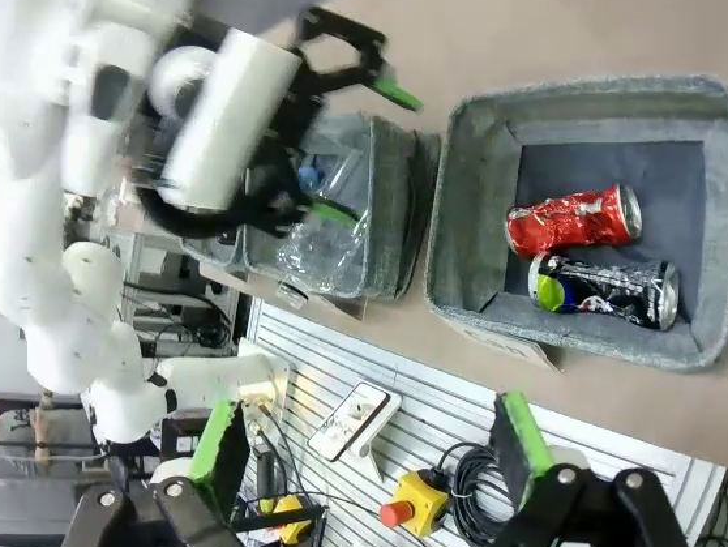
**Question:** Depth estimate for the basket at (465, 212), please. A rough figure will do.
**Answer:** approx. 19 inches

**Question:** Tell me the distance from the viewpoint to the yellow stop button at (419, 504). A rough figure will do.
**Answer:** approx. 25 inches

**Question:** Depth comparison between pixel (655, 234) and pixel (24, 494): which is farther?
**Answer:** pixel (24, 494)

**Question:** How much depth separates pixel (499, 259) from pixel (362, 490)? A rough figure will do.
**Answer:** approx. 12 inches

